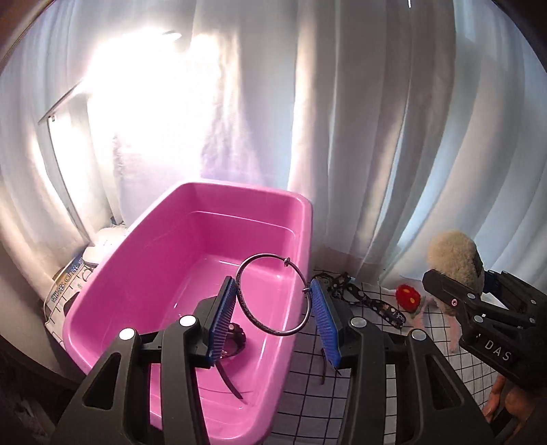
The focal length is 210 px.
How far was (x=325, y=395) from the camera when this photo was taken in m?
0.253

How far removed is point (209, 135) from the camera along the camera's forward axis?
1.020 ft

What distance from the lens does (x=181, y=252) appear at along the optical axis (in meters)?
0.384

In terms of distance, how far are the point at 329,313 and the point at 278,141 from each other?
280 millimetres

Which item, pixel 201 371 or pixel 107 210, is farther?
pixel 107 210

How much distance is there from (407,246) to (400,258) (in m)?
0.031

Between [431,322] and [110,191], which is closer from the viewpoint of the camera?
[431,322]

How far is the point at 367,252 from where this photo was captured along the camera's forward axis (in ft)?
1.239

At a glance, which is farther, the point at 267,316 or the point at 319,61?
the point at 267,316

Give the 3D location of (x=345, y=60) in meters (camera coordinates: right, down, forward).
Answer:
(0.094, -0.221, 0.199)

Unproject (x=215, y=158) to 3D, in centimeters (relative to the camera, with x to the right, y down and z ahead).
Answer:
(-10.1, -12.2, 34.2)

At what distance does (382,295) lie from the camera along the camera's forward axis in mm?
407

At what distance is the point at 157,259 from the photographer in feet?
1.025

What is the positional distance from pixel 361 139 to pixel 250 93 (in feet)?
0.569

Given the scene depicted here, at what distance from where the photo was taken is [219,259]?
45.1 cm

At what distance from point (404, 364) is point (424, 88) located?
1.031 ft

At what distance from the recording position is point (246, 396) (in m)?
0.248
